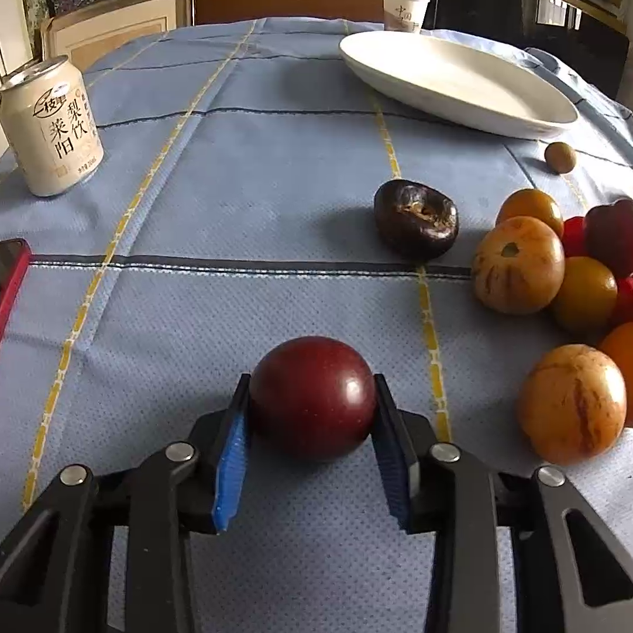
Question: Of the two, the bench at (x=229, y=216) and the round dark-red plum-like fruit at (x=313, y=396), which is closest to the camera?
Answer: Closer: the round dark-red plum-like fruit

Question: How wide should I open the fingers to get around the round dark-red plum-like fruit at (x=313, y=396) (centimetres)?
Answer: Close to 3.7 cm.

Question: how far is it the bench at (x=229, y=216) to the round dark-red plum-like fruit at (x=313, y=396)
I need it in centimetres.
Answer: That's roughly 12.3 cm.

